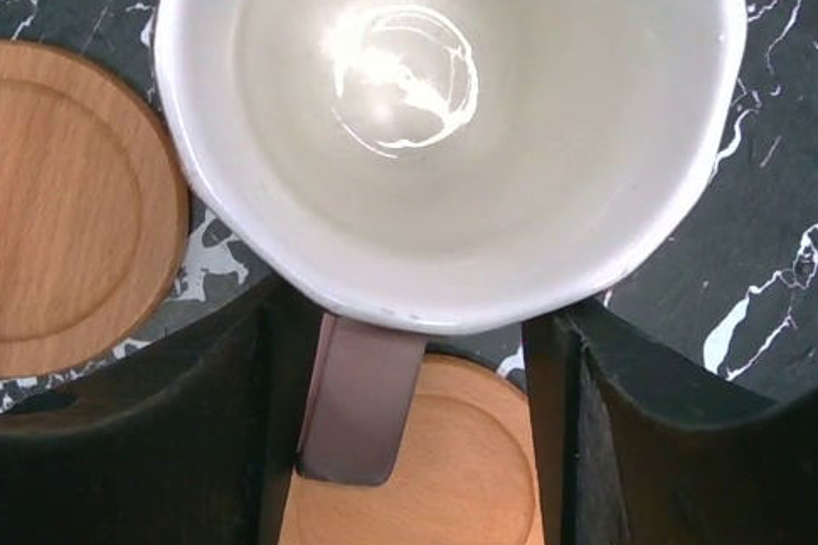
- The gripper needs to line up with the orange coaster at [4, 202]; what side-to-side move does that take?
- It comes to 110 millimeters to the left.
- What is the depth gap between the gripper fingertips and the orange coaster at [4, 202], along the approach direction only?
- Around 38 millimeters to go.
